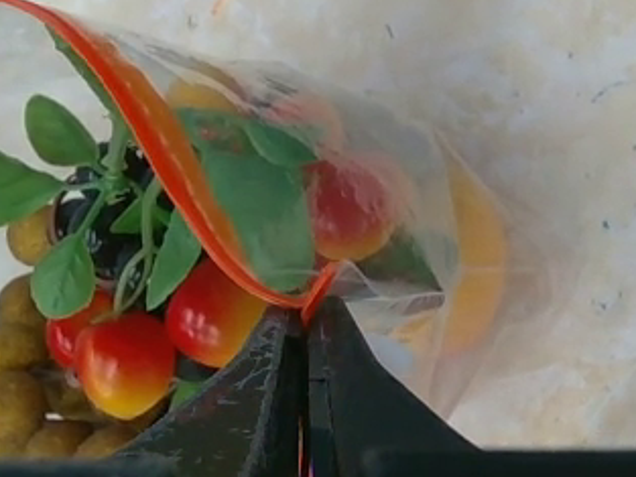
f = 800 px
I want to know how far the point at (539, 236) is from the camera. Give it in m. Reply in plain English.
The point at (539, 236) has a depth from the camera of 0.348 metres.
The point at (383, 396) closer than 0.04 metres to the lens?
no
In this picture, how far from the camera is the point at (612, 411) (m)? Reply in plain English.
The camera sees the point at (612, 411) at a depth of 0.338 metres.
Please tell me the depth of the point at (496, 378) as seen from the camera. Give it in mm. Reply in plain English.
The camera sees the point at (496, 378) at a depth of 355 millimetres.
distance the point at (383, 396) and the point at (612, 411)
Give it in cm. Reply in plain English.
In the real scene, the point at (383, 396) and the point at (612, 411) are separated by 27.5 centimetres, point to point.
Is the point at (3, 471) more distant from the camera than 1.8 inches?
no
